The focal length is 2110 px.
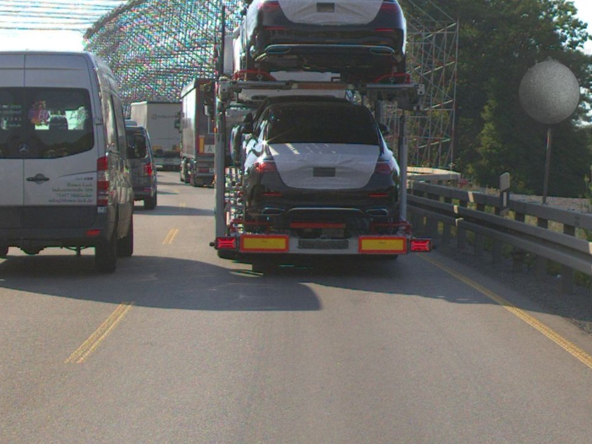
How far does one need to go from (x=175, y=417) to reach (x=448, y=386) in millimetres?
2385

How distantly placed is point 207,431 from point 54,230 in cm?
1279

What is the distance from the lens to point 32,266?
85.7 ft

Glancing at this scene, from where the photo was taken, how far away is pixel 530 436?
11.3 meters

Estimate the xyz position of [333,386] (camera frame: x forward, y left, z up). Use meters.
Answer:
(13.58, -0.24, -1.05)

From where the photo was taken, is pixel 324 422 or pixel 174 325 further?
pixel 174 325

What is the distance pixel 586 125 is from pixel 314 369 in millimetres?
13146

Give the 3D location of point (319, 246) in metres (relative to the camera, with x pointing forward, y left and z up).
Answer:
(24.13, -0.26, -0.27)

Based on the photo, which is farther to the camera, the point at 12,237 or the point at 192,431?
the point at 12,237

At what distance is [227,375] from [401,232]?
1061 centimetres

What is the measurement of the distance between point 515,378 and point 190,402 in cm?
264

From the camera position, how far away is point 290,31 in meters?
23.9

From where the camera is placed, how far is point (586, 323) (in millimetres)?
18619

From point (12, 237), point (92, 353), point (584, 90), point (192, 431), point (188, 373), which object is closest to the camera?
point (192, 431)

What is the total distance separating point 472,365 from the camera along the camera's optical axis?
1508cm

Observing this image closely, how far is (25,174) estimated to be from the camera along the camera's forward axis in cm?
2385

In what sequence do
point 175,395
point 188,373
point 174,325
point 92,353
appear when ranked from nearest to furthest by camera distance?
point 175,395 < point 188,373 < point 92,353 < point 174,325

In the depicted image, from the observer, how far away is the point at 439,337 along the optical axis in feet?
56.2

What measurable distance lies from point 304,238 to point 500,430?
12517mm

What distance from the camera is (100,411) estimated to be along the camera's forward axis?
12133 millimetres

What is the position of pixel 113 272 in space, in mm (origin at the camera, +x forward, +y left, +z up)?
(24937, 2148, -595)

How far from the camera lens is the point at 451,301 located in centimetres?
2107

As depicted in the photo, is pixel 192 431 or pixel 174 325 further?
pixel 174 325
